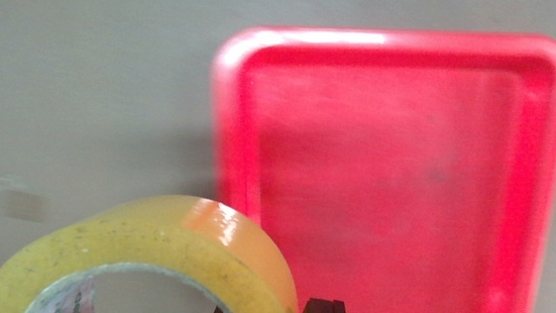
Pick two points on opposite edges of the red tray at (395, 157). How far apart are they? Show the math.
True size ≈ 26.9 cm
Edge pixels: (219, 163), (547, 226)
Size in the image = √((547 − 219)² + (226 − 163)²) = 334 px
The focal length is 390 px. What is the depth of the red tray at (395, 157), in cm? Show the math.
Distance = focal length × true size ÷ size in the image = 390 × 26.9 ÷ 334 = 31.4 cm
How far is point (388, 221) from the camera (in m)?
0.341
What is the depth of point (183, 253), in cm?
11.8
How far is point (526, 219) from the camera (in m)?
0.324
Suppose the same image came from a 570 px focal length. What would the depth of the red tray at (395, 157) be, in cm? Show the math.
Distance = focal length × true size ÷ size in the image = 570 × 26.9 ÷ 334 = 45.9 cm
